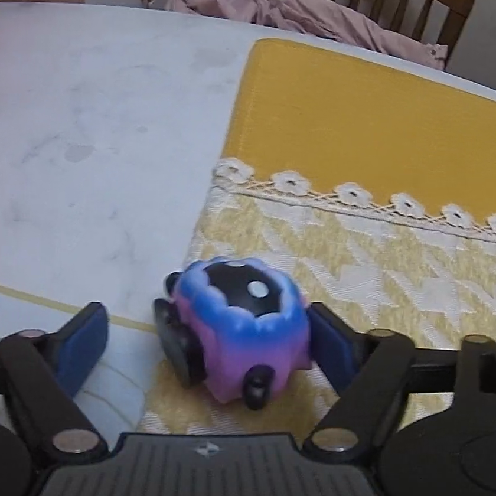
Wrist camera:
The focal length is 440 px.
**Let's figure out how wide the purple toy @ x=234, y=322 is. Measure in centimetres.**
4.7

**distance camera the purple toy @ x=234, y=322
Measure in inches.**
4.9

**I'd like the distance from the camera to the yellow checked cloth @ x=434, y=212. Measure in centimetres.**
23.5

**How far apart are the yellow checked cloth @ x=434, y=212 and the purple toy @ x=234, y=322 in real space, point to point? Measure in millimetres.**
170

